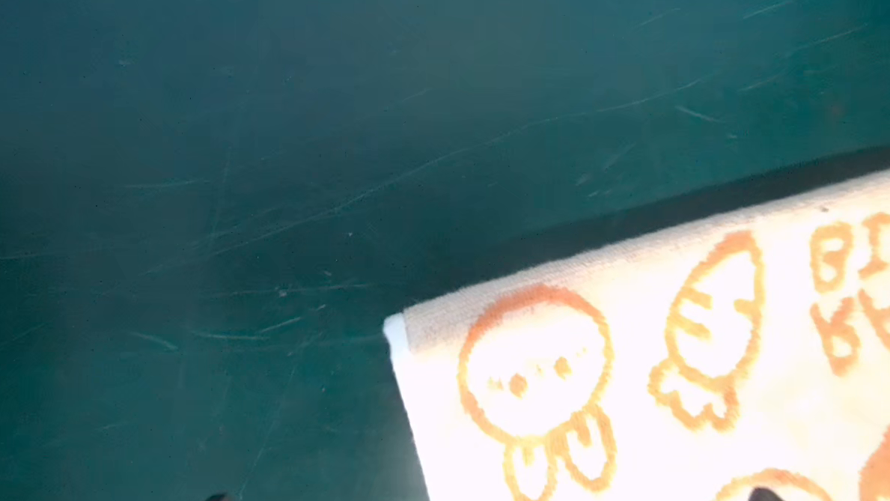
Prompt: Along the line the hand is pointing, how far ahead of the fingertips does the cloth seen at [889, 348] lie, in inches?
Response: The cloth seen at [889, 348] lies ahead of the gripper tips, along the gripper axis, by 2.7in.

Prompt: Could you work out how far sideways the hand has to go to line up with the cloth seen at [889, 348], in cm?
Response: Measured sideways from the fingers, the position of the cloth seen at [889, 348] is 13.9cm right.

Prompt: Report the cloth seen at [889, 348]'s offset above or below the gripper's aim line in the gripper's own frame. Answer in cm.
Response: The up/down move of the end effector in its own frame that lines it up with the cloth seen at [889, 348] is 3.3cm down.

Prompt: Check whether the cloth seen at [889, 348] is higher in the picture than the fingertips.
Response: Yes.

